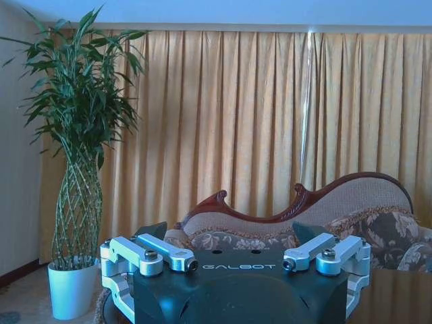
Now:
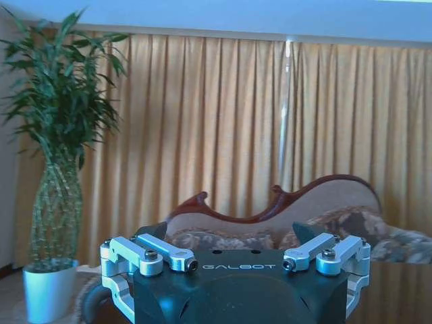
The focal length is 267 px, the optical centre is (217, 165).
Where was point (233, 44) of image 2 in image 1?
[251, 37]
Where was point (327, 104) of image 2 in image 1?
[352, 98]
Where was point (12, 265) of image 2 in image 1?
[38, 261]
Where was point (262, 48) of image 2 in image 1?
[282, 41]
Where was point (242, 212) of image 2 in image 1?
[263, 212]
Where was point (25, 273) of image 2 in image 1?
[50, 270]
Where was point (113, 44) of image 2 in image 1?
[130, 41]
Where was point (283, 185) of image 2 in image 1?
[305, 184]
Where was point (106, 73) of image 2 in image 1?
[124, 72]
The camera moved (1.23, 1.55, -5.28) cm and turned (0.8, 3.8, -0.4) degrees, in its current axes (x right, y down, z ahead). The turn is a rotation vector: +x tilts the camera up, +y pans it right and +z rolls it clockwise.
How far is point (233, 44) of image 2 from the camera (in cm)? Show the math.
In image 1: (251, 37)
Lens distortion: small
With the camera's turn undone = (251, 37) rotated by (-0.8, -3.8, 0.4) degrees = (234, 43)
Shift in x = 234 - 233 = 1 px, too small to triangulate
Depth by eye ~ 259.3 cm
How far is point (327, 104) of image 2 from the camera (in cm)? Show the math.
In image 1: (352, 98)
Lens distortion: small
With the camera's turn undone = (352, 98) rotated by (-0.8, -3.8, 0.4) degrees = (330, 105)
Shift in x = 330 - 327 = 3 px, too small to triangulate
Depth by eye ~ 262.3 cm
